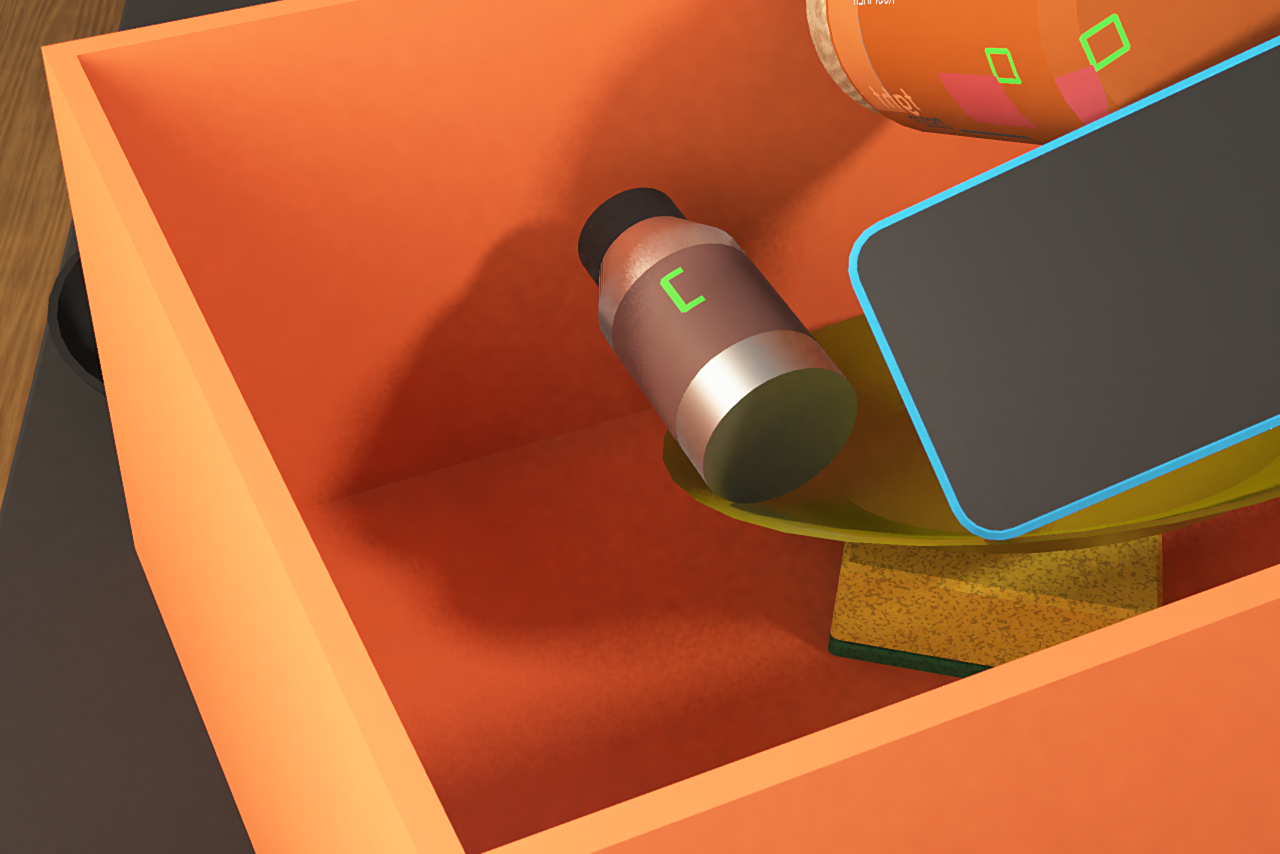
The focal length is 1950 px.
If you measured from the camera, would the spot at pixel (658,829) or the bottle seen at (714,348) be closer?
the spot at pixel (658,829)
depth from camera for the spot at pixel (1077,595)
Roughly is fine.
approximately 52 centimeters
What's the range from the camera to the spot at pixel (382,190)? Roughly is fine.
approximately 52 centimeters
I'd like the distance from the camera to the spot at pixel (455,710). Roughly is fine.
approximately 53 centimeters
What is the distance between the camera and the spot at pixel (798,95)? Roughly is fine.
approximately 57 centimeters
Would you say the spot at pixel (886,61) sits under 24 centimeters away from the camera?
nope
